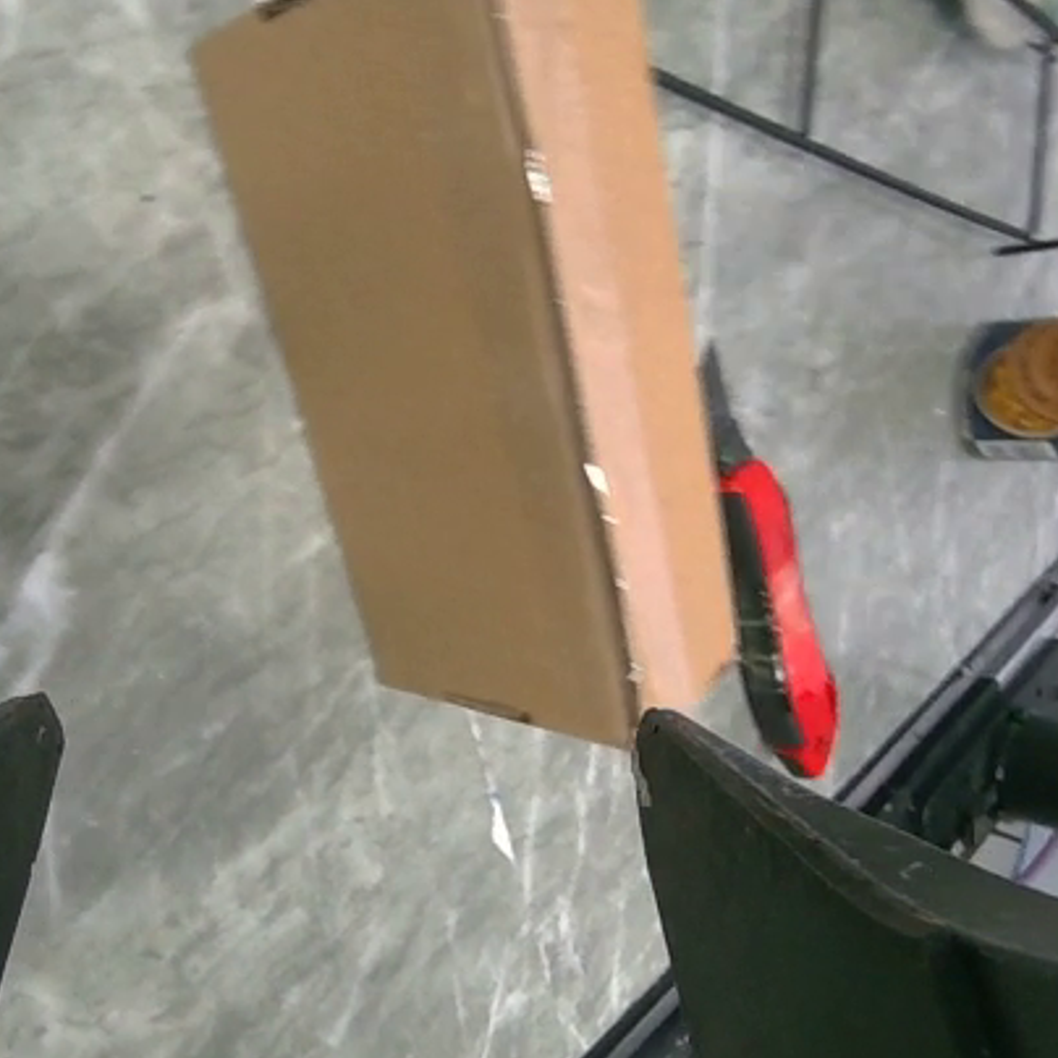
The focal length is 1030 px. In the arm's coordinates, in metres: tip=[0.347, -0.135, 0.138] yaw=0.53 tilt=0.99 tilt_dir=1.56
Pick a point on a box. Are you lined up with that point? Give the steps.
Box: at (441, 150)
Spot straight below the gripper: (41, 639)
Gap right in the image: about 0.054 m
Gap up in the image: about 0.104 m
Image right, in the arm's axes = (cos(yaw), sin(yaw)) = (cos(0.53), sin(0.53)) = (0.863, 0.506)
Image up, in the arm's axes = (-sin(yaw), cos(yaw)) = (-0.506, 0.863)
Move = gap right * image right + gap up * image up = 0.054 * (0.863, 0.506) + 0.104 * (-0.506, 0.863) = (-0.006, 0.117) m
New position = tip + move = (0.347, -0.135) + (-0.006, 0.117) = (0.341, -0.018) m
Distance to move = sqrt((-0.006)^2 + 0.117^2) = 0.117 m
Lined up (within 0.02 m)? 0.117 >= 0.02, so no
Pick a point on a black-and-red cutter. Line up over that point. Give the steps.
Black-and-red cutter: at (789, 687)
Spot straight below the gripper: (41, 639)
Gap right in the image: about 0.303 m
Gap up in the image: about -0.037 m
Image right, in the arm's axes = (cos(yaw), sin(yaw)) = (cos(0.53), sin(0.53)) = (0.863, 0.506)
Image up, in the arm's axes = (-sin(yaw), cos(yaw)) = (-0.506, 0.863)
Move = gap right * image right + gap up * image up = 0.303 * (0.863, 0.506) + (-0.037) * (-0.506, 0.863) = (0.280, 0.121) m
New position = tip + move = (0.347, -0.135) + (0.280, 0.121) = (0.627, -0.014) m
Distance to move = sqrt(0.280^2 + 0.121^2) = 0.305 m
Lined up before moving (within 0.02 m)? 0.305 >= 0.02, so no
